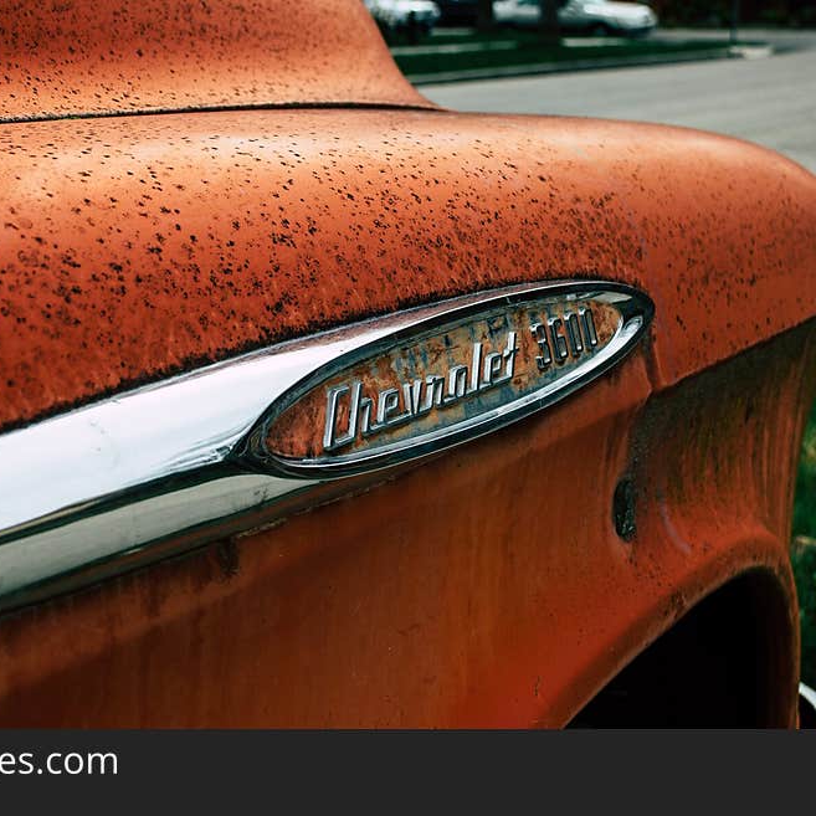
In camera coordinates, the '3600' lettering has a depth of 1.072 metres.
